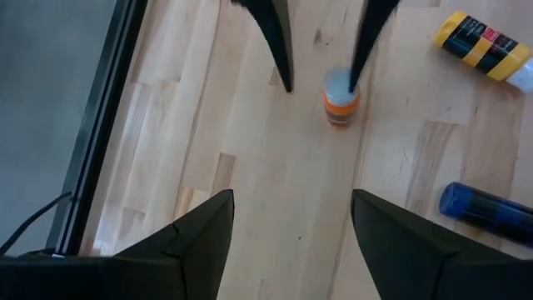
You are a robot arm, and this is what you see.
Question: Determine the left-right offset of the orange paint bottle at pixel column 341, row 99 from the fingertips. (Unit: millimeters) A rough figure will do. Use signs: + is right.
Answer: +47

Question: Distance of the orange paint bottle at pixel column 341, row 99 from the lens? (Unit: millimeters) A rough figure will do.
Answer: 217

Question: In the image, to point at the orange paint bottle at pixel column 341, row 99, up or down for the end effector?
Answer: up

